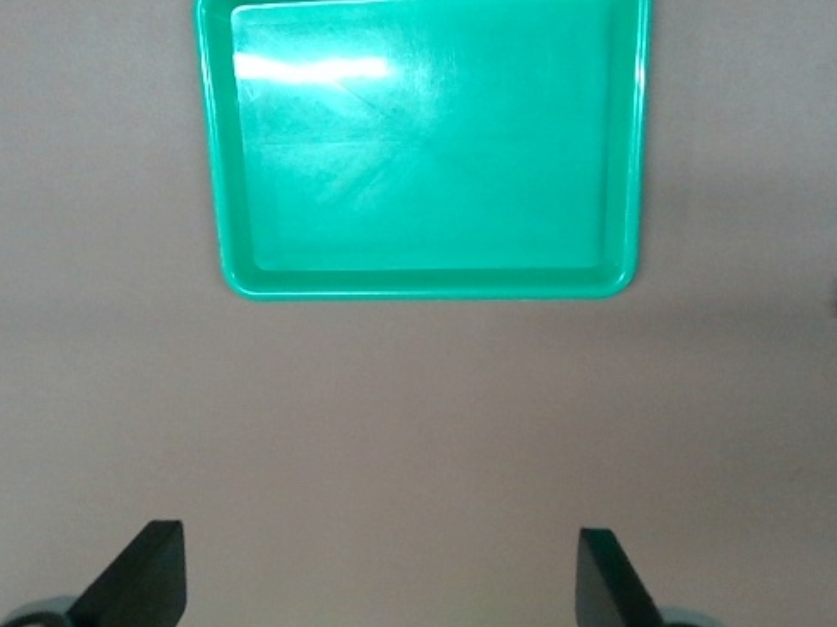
Aligning the TCP with the green tray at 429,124 requires a shift to the right.
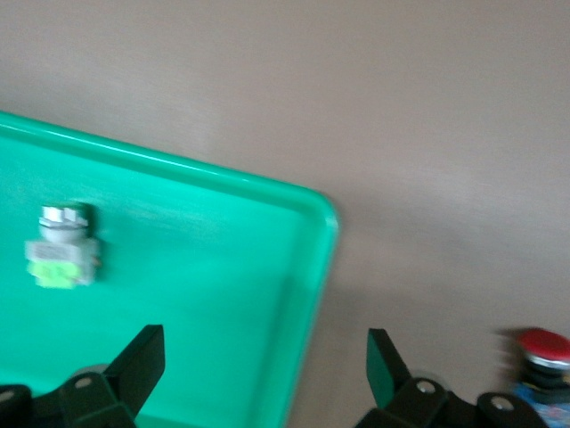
Aligning the TCP with the pale green block at 61,249 requires a shift to the left.
